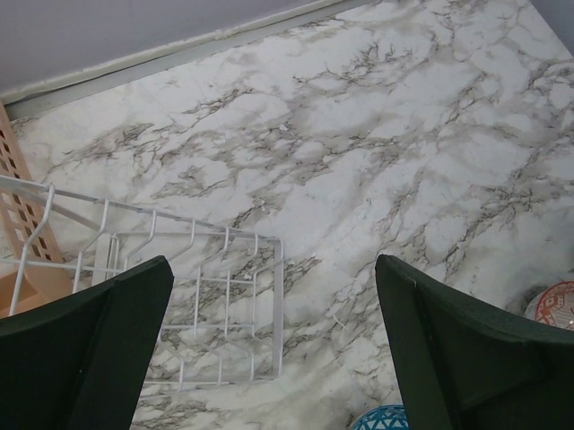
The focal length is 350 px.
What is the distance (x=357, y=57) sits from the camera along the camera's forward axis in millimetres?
524

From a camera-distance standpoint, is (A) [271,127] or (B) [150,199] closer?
(B) [150,199]

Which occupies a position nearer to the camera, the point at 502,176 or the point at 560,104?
the point at 502,176

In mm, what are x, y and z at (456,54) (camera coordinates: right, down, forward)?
(263, -262, 551)

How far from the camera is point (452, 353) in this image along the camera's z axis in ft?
0.254

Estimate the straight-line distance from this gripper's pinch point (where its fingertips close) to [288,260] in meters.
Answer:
0.281

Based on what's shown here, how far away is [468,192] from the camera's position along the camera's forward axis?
0.487 metres

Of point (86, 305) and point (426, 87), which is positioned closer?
point (86, 305)

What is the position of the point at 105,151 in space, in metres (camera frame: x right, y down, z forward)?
(-0.231, -0.085, 0.435)

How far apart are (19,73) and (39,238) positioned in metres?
0.215

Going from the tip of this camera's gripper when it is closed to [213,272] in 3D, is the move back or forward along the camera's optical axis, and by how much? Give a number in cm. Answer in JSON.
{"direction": "forward", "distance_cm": 26.4}

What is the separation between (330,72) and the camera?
1.675 ft

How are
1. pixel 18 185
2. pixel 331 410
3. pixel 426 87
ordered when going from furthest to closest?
1. pixel 426 87
2. pixel 331 410
3. pixel 18 185

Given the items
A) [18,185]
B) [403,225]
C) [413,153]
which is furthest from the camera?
[413,153]

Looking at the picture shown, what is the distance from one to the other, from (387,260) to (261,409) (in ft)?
1.045

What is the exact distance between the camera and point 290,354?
0.399 meters

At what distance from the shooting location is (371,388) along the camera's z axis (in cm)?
40.0

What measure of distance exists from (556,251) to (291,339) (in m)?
0.385

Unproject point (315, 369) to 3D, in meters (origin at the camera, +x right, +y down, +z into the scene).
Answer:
(0.028, 0.170, 0.398)

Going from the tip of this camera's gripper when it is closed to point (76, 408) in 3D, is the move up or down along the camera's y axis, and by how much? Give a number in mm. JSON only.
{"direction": "down", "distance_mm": 29}

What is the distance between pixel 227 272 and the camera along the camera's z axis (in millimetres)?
414

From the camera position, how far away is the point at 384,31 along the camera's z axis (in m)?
0.545

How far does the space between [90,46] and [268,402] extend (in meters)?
0.478

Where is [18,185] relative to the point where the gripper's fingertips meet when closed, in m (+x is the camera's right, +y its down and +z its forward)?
(-0.187, -0.043, 0.099)

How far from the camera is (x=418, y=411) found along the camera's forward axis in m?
0.101

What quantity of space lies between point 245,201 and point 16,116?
30.6cm

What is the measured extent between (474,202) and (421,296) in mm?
447
